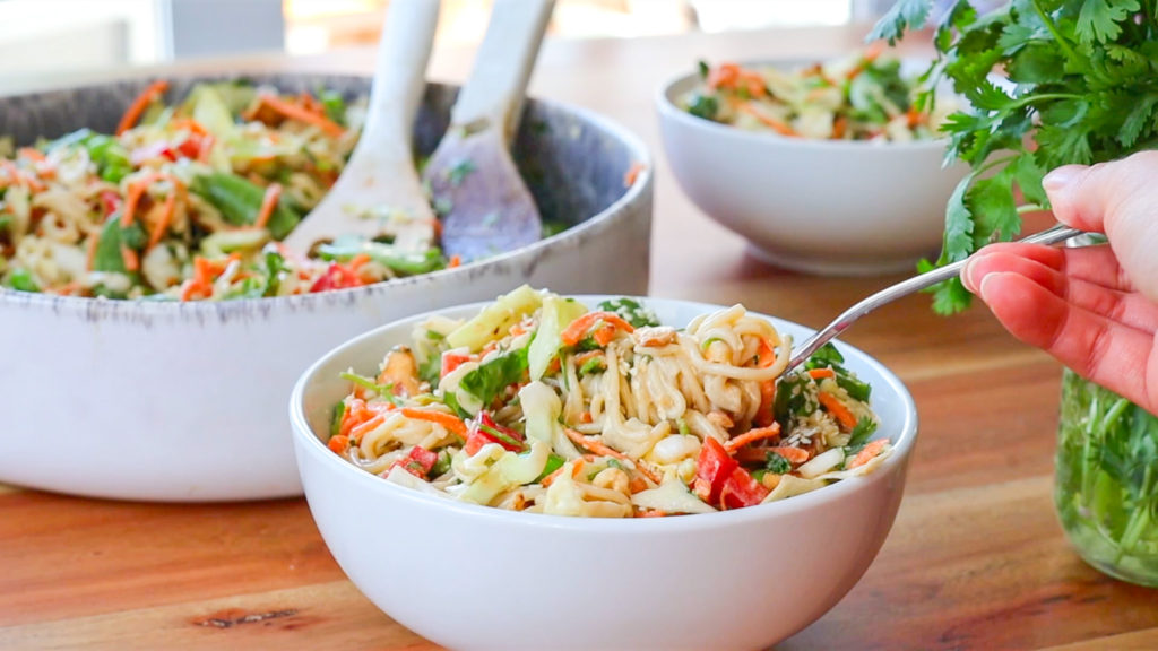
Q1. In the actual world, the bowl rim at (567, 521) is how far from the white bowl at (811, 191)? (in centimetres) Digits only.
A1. 35.9

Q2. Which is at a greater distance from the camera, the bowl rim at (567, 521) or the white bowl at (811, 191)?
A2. white bowl

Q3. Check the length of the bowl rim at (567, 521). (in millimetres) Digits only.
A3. 162

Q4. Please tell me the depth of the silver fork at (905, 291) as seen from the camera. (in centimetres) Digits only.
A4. 60.0

